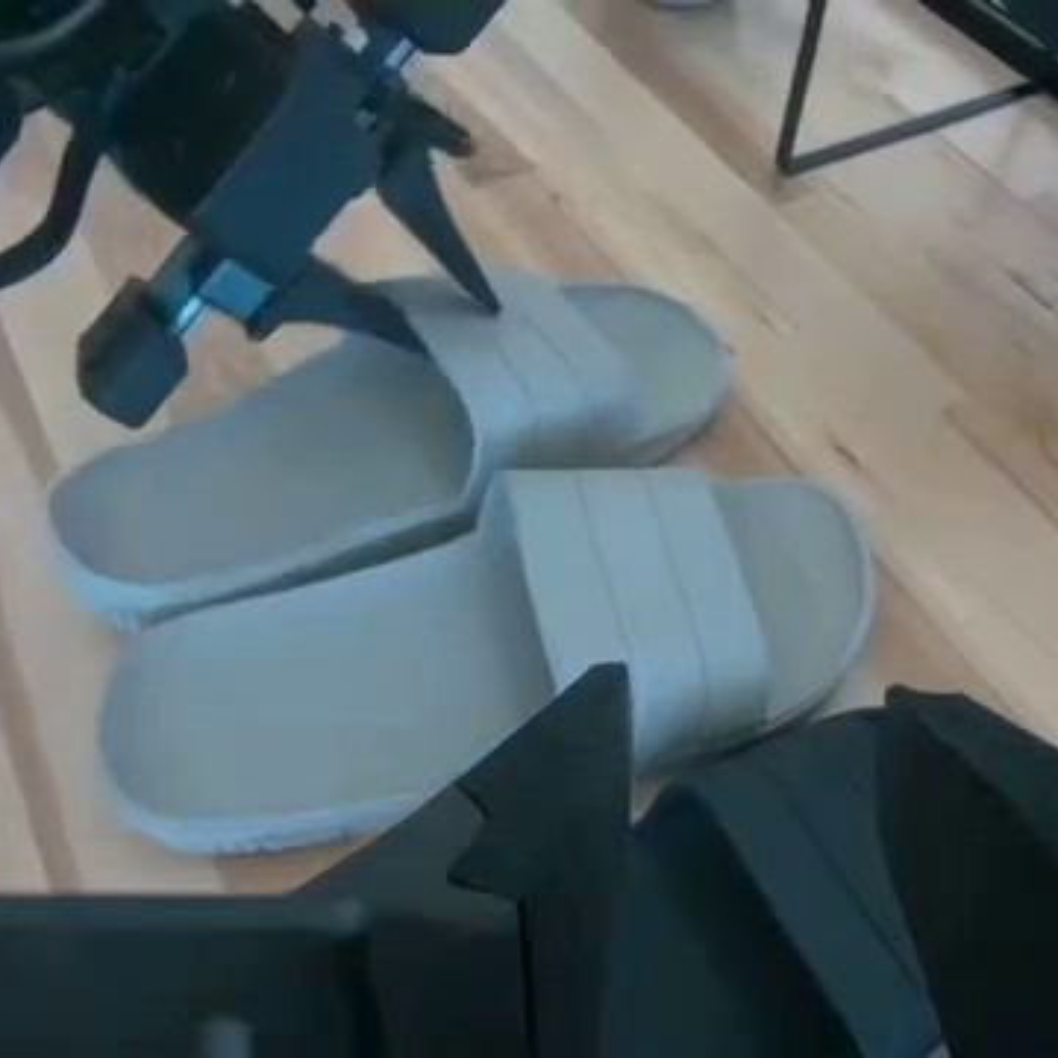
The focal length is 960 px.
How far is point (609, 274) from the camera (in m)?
0.461
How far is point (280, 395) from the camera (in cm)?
36.2
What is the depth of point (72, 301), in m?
0.420
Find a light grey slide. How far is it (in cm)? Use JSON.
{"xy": [315, 700], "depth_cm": 29.9}
